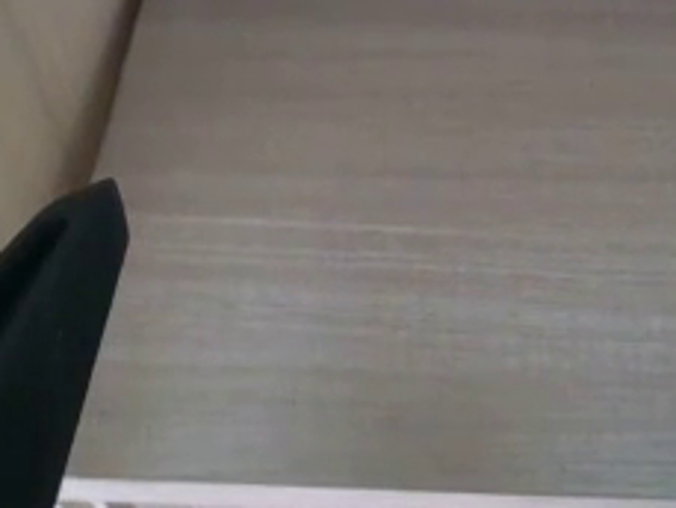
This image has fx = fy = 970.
| depth reading for the surface at 394,465 | 39.8 cm. |
| the surface at 559,202 depth (from camera) | 46.7 cm. |
| the surface at 214,107 distance to camera | 50.8 cm. |
| depth at the surface at 234,48 | 53.1 cm. |
| line length the surface at 234,48 to the surface at 497,273 | 19.5 cm. |
| the surface at 411,237 observed depth | 45.8 cm. |
| the surface at 497,273 depth estimate | 44.6 cm. |
| depth at the surface at 473,196 | 47.1 cm. |
